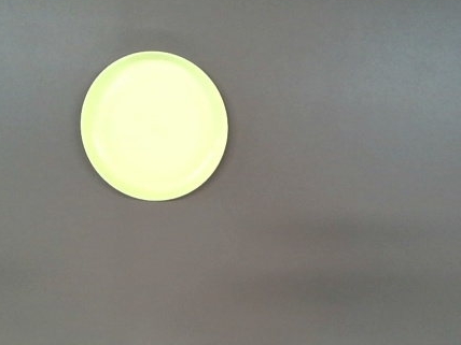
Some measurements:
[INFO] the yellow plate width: 18 centimeters
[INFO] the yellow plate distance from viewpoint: 54 centimeters
